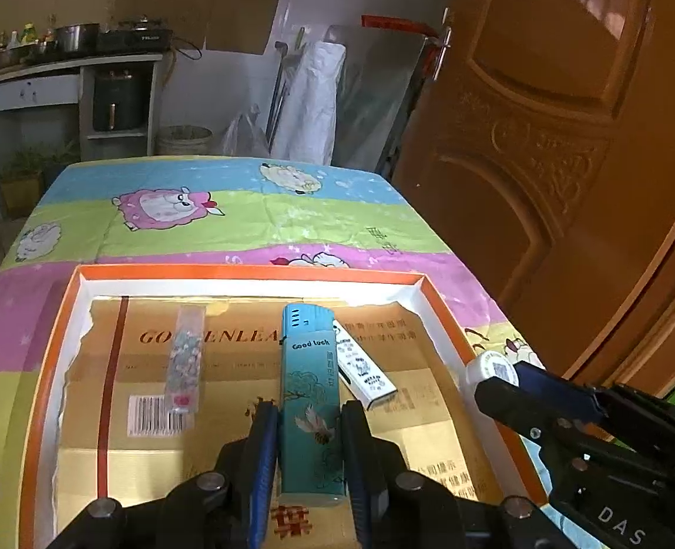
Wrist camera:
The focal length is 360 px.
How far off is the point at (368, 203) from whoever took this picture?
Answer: about 52.3 centimetres
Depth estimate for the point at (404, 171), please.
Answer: about 111.4 centimetres
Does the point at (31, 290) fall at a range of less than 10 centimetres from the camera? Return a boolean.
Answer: false
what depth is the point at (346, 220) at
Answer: about 45.8 centimetres
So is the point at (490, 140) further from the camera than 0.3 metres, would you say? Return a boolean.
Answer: true
